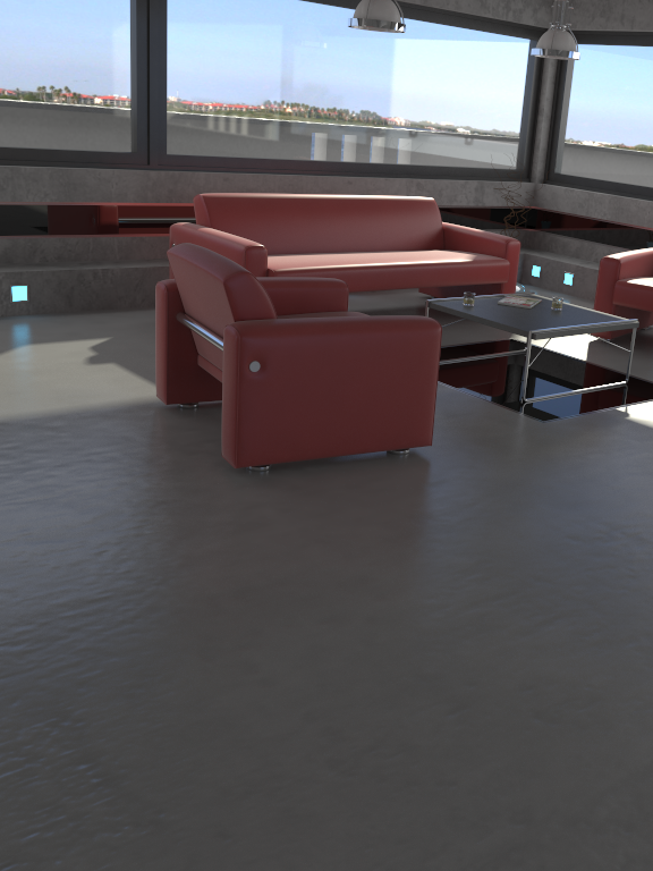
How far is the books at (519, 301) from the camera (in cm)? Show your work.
Endpoints: (498, 299), (539, 302)
Actual size ~ 27.7 cm
Size in pixels = sqrt((539 - 498)**2 + (302 - 299)**2) = 41 px
Focal length ~ 1010 px
Distance = focal length * actual size / size in pixels = 1010 * 27.7 / 41 = 682.4 cm
